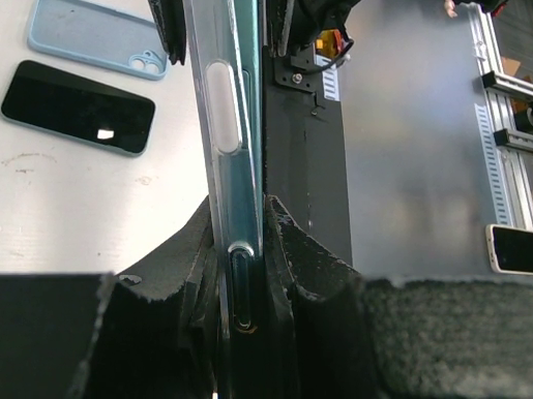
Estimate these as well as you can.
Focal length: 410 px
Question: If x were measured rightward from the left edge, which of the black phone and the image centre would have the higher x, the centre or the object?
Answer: The centre.

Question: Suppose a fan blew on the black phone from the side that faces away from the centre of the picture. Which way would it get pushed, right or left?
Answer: Right.

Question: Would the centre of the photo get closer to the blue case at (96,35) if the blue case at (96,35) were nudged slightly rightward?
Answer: Yes.

